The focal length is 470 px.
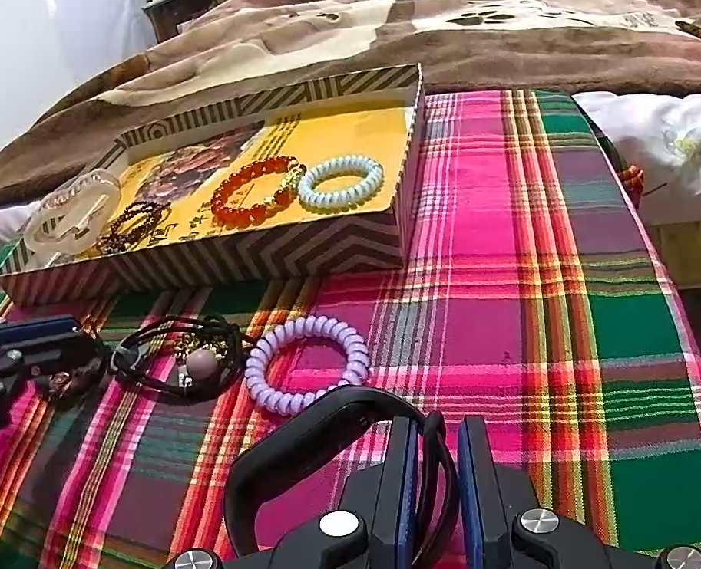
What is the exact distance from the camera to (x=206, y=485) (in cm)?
16.9

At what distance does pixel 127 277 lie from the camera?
10.51 inches

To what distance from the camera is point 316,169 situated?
31.1 cm

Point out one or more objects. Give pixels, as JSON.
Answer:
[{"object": "black band", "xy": [299, 451]}]

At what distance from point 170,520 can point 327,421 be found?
0.097 m

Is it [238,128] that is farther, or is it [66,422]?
[238,128]

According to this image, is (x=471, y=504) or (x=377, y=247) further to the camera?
(x=377, y=247)

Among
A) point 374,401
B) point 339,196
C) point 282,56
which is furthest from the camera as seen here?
point 282,56

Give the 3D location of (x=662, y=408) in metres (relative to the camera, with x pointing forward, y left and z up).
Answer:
(0.140, -0.112, -0.045)

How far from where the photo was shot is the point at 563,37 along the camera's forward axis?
25.85 inches

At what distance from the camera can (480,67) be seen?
58.5 cm

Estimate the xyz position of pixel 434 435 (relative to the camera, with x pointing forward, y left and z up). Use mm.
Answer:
(118, -21, -40)

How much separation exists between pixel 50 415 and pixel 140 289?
0.095 m

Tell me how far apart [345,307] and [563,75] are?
1.705 feet

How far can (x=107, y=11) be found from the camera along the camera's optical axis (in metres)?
1.765

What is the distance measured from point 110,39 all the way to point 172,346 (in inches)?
89.12

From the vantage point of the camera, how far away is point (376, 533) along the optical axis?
0.265 feet

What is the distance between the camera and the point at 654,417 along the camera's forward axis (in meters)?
0.139
